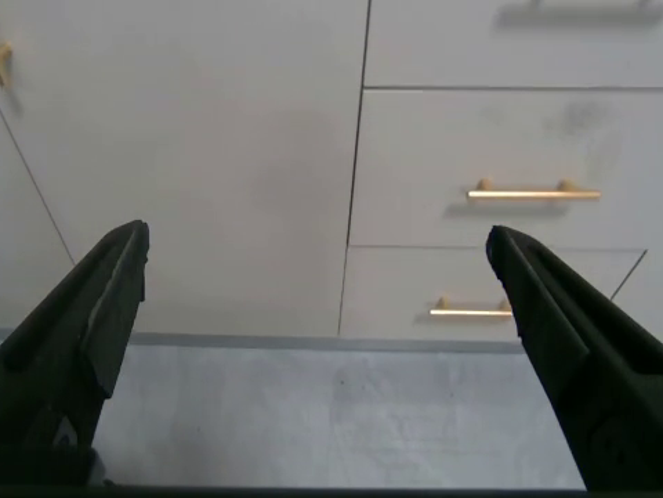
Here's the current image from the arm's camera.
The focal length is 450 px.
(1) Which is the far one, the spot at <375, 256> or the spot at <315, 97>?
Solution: the spot at <375, 256>
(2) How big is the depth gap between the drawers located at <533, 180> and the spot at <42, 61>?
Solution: 0.110 meters
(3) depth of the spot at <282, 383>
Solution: 0.717 meters
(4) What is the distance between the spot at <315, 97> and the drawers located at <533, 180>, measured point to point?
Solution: 0.251 meters
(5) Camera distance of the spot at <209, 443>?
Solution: 0.665 meters
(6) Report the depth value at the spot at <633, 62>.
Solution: 0.420 meters
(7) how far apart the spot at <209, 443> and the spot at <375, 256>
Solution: 0.382 meters
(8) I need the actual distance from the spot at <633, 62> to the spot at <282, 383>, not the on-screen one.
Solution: 0.590 meters
